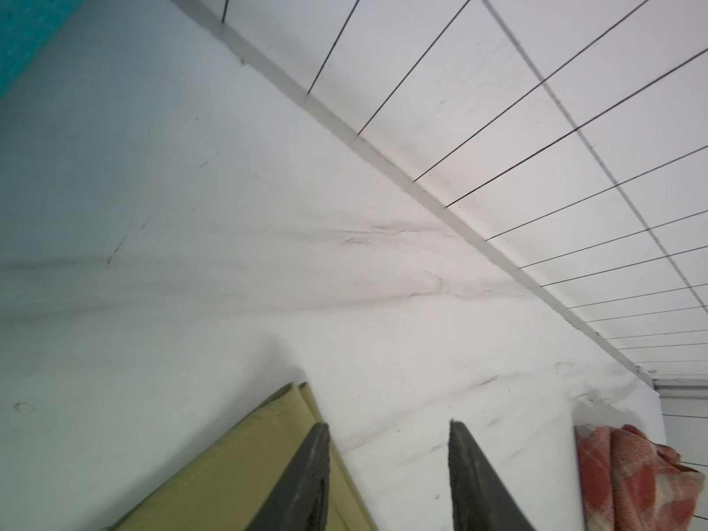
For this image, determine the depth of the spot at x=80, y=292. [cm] 14.9 cm
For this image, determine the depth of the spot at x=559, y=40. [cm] 18.9 cm
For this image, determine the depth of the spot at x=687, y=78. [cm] 18.1 cm
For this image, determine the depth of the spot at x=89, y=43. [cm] 17.7 cm
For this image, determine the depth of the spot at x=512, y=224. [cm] 33.5 cm
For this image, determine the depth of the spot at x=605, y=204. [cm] 27.7 cm
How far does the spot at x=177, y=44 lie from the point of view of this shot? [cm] 20.3 cm
